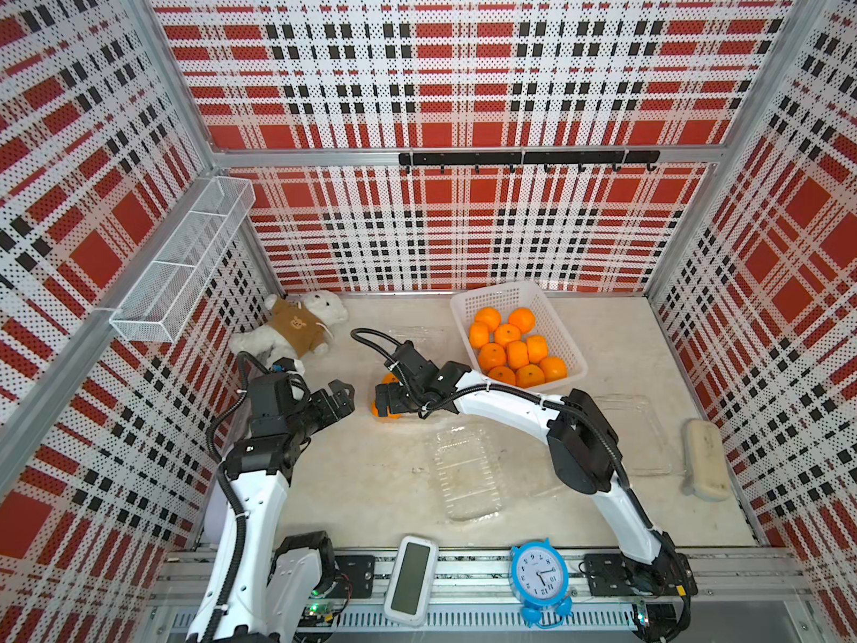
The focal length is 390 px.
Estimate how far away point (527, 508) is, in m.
0.84
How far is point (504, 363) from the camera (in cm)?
103.2
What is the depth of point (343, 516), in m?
0.83
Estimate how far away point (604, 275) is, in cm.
122.9
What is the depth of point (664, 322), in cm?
121.4
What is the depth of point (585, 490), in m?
0.56
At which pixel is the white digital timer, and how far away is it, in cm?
(414, 565), 72.3 cm
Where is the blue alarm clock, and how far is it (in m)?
(540, 572), 0.726 m
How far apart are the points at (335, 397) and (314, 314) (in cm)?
44.3
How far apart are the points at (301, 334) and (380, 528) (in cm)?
52.9
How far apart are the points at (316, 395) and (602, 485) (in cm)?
48.2
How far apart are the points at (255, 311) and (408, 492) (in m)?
0.70
